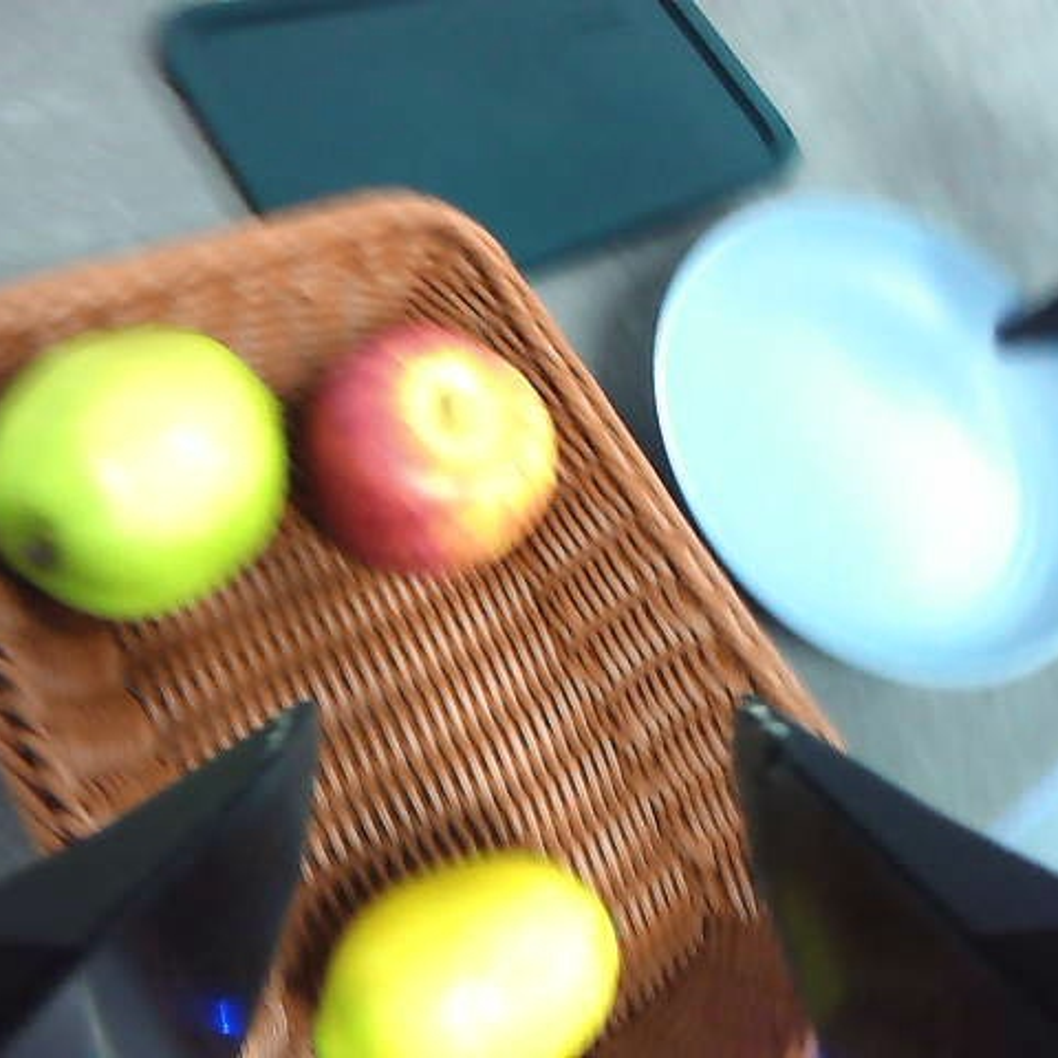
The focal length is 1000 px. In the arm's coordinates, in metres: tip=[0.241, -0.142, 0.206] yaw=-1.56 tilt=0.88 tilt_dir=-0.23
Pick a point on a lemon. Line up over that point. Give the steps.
Lemon: at (468, 959)
Where the gripper would land: (368, 918)
Gap right in the image ≈ 0.023 m
Gap up in the image ≈ -0.009 m
Image right, in the arm's axes = (cos(yaw), sin(yaw)) = (cos(-1.56), sin(-1.56)) = (0.011, -1.000)
Image up, in the arm's axes = (-sin(yaw), cos(yaw)) = (1.000, 0.011)
Move = gap right * image right + gap up * image up = 0.023 * (0.011, -1.000) + (-0.009) * (1.000, 0.011) = (-0.009, -0.023) m
New position = tip + move = (0.241, -0.142) + (-0.009, -0.023) = (0.232, -0.165) m
Length of the move = sqrt((-0.009)^2 + (-0.023)^2) = 0.025 m
Lined up already (within 0.02 m)? 0.025 >= 0.02, so no
